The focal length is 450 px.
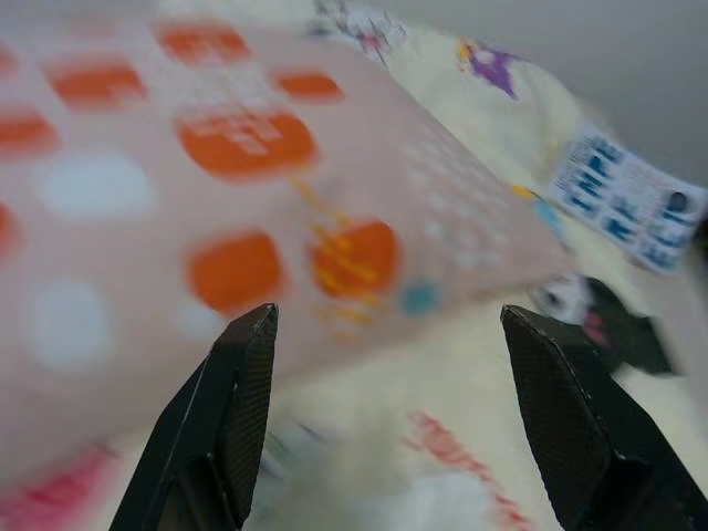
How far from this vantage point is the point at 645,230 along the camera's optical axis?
60.2cm

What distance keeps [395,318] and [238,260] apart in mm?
138

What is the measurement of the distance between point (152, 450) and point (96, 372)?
0.209 m

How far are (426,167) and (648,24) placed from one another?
73.2cm

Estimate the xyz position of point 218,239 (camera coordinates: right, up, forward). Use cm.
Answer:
(-8.4, 1.7, 28.0)

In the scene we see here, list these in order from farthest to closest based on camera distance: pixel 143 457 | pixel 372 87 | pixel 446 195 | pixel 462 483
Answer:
pixel 372 87, pixel 446 195, pixel 462 483, pixel 143 457

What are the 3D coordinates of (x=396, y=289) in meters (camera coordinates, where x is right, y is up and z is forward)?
(0.034, -0.017, 0.346)

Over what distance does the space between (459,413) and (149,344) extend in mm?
247

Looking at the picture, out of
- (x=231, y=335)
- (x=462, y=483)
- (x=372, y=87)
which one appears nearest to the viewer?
(x=231, y=335)

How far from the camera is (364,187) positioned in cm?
33.7

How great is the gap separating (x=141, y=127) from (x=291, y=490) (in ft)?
0.868

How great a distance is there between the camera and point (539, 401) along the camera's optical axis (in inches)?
3.60

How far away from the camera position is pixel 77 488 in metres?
0.273

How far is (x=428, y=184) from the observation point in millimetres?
362

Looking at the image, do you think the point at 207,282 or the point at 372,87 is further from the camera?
the point at 372,87

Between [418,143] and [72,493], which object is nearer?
[72,493]

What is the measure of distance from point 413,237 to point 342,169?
7.5 cm

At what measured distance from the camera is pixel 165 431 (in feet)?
0.230

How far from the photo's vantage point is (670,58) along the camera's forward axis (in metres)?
0.838

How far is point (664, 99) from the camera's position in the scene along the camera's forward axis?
0.898m

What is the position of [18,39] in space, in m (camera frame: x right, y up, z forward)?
(-0.256, 0.176, 0.341)

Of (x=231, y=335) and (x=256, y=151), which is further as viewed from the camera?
(x=256, y=151)

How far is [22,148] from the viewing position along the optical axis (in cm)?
26.5
